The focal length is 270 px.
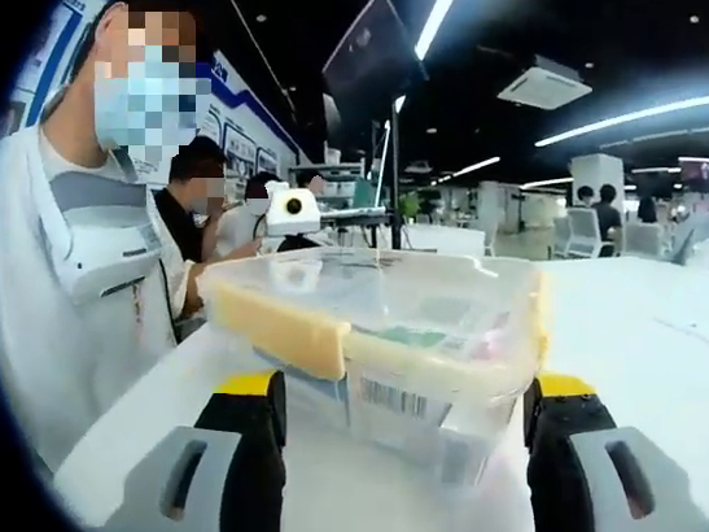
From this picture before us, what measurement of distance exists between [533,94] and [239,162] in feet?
12.136

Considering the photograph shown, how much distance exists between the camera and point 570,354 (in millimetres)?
188

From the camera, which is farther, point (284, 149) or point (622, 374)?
point (284, 149)

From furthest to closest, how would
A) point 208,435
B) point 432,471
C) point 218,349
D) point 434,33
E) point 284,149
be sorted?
point 284,149, point 434,33, point 218,349, point 432,471, point 208,435

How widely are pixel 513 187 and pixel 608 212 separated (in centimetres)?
259.5

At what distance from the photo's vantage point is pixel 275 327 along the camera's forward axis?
0.131 meters

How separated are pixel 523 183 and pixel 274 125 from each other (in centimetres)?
442.5

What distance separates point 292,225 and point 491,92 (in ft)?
12.856

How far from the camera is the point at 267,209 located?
1.207 feet

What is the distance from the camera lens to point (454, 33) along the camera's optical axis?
1.859 metres

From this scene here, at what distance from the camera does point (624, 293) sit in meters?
0.303

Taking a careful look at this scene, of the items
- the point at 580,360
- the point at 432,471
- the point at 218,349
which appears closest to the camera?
the point at 432,471

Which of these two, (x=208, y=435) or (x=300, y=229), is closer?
(x=208, y=435)

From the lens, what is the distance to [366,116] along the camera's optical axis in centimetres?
98.2

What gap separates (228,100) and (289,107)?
1.710 meters

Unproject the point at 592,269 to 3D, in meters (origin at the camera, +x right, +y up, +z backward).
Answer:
(0.604, -0.017, -0.510)

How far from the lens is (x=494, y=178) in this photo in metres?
4.305

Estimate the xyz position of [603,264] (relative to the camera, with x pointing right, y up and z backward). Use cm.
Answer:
(71.3, -0.4, -55.6)

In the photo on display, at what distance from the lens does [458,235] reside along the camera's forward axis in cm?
196.1

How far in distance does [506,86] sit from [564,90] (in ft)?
2.549

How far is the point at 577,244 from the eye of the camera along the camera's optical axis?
214.3 cm

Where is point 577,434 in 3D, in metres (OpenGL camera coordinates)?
(0.063, -0.053, -0.050)

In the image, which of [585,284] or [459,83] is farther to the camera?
[459,83]
